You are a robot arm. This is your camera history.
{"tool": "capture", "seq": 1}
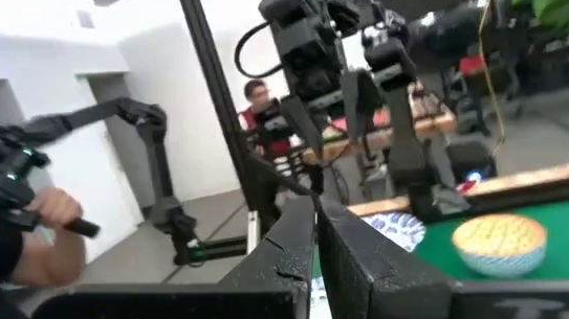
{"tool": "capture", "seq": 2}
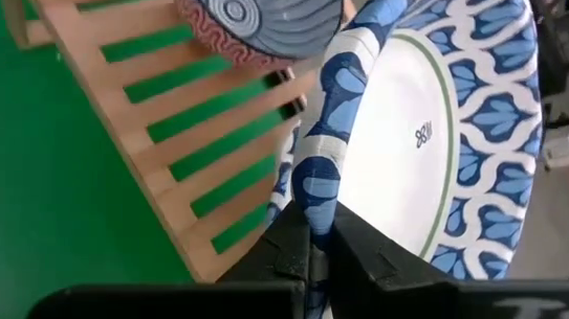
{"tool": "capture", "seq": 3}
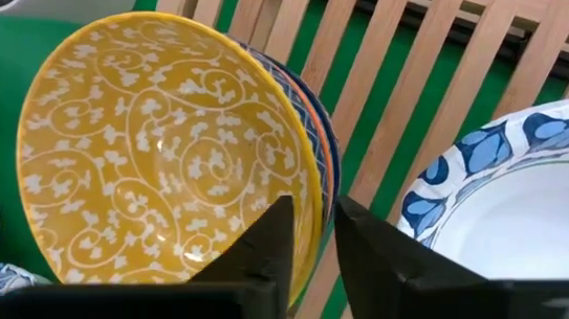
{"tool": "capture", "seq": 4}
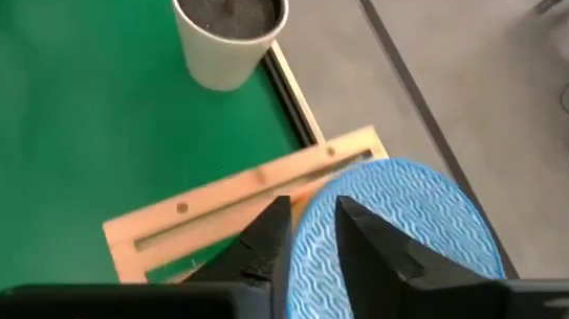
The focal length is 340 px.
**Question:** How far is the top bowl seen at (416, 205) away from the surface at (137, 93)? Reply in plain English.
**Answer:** The straight-line distance between the top bowl seen at (416, 205) and the surface at (137, 93) is 0.42 m.

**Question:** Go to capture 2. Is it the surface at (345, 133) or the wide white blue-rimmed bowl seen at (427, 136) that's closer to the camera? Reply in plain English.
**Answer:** Depth-wise, of the surface at (345, 133) and the wide white blue-rimmed bowl seen at (427, 136), the nearer is the surface at (345, 133).

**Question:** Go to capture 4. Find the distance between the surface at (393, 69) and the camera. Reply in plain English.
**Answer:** As far as I can tell, the surface at (393, 69) is 1.79 m from the camera.

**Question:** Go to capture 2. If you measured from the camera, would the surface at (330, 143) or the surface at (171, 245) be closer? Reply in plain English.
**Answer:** Between the surface at (330, 143) and the surface at (171, 245), the one more in the foreground is the surface at (330, 143).

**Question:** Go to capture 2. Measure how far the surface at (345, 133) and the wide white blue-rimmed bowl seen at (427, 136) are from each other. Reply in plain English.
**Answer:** The distance of the surface at (345, 133) from the wide white blue-rimmed bowl seen at (427, 136) is about 0.12 m.

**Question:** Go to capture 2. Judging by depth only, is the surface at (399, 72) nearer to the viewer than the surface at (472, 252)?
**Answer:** Yes.

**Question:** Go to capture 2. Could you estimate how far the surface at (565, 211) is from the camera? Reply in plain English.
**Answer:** Seen from the camera, the surface at (565, 211) lies at a depth of 2.94 m.

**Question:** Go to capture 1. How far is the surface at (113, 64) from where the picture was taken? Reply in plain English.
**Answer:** The distance from the camera to the surface at (113, 64) is 3.75 m.

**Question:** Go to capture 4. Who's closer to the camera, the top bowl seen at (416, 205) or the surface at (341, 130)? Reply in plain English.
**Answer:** The nearer to the camera, of the top bowl seen at (416, 205) and the surface at (341, 130), is the top bowl seen at (416, 205).

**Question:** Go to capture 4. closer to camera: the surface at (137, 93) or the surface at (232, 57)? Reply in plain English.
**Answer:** Comparing the surface at (137, 93) with the surface at (232, 57), the nearer to the camera is the surface at (232, 57).

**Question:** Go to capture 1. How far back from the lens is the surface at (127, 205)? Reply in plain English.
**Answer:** From where the picture was taken, the surface at (127, 205) is about 3.75 m away.

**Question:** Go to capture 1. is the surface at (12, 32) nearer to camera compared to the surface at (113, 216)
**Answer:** Yes.

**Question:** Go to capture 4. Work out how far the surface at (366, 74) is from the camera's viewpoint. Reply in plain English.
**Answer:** The z-distance from the camera to the surface at (366, 74) is 1.72 m.

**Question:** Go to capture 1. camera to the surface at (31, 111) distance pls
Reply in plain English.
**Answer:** Along the camera's viewing axis, the surface at (31, 111) is 2.89 m out.

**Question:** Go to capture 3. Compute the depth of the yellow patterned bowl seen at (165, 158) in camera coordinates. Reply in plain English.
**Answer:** The estimated depth of the yellow patterned bowl seen at (165, 158) from the camera is 0.17 m.

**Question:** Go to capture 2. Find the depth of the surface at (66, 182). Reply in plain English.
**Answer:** Measured from the camera, the surface at (66, 182) is 0.33 m away.

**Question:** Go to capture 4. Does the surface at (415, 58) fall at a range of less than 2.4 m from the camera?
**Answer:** Yes.

